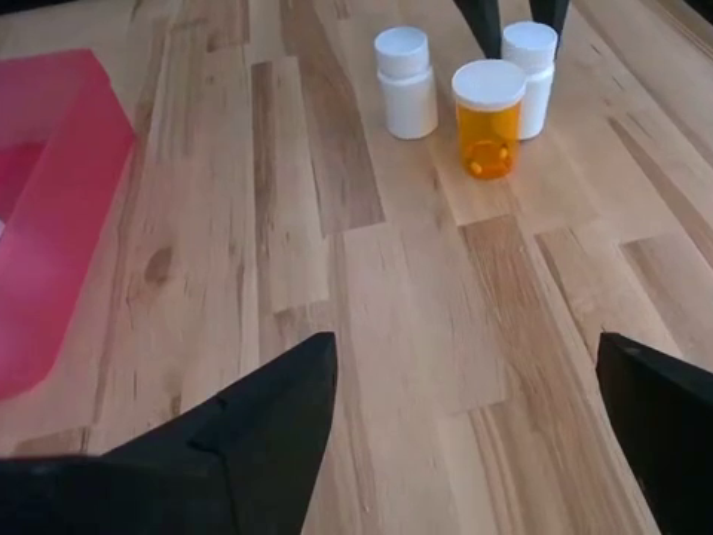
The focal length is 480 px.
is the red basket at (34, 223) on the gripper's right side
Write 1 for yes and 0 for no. 0
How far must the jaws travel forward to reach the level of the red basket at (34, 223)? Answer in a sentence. The fingertips would draw even with the red basket at (34, 223) after a forward move of 6.5 in.
